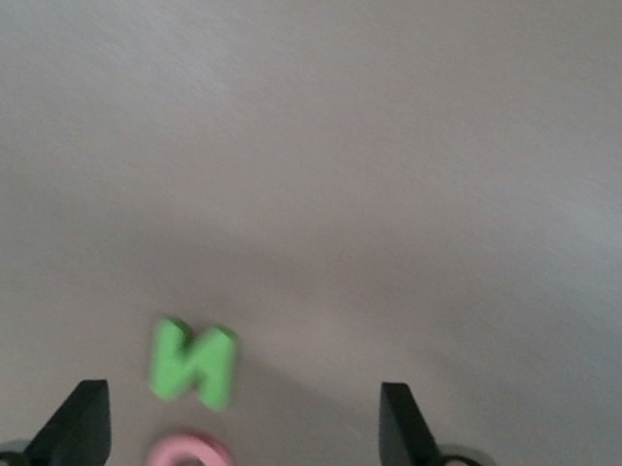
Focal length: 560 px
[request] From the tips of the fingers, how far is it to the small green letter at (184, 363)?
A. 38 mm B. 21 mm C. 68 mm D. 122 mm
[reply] C
